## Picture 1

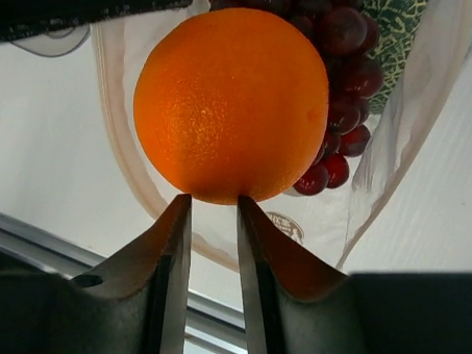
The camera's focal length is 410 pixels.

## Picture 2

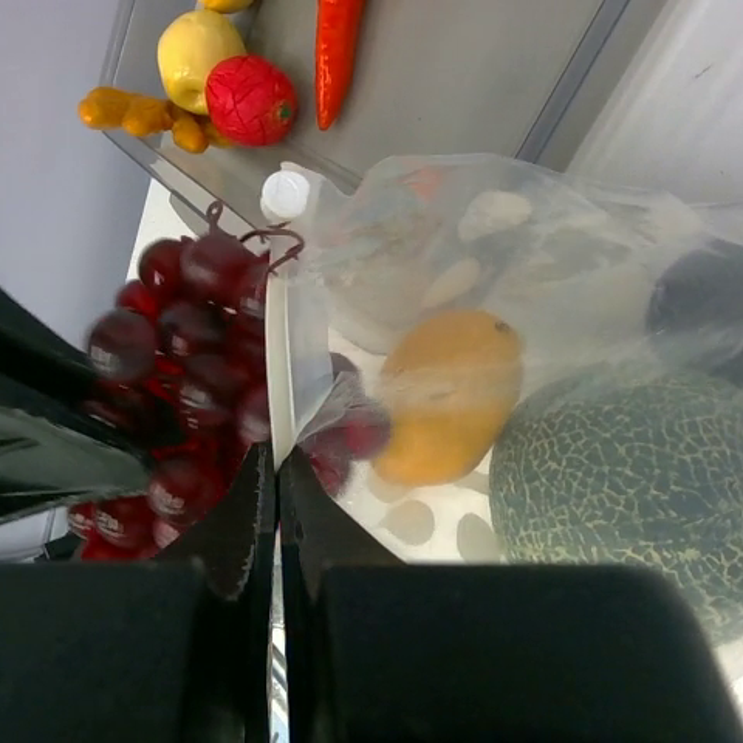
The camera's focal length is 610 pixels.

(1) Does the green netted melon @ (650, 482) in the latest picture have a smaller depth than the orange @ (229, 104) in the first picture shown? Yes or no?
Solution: no
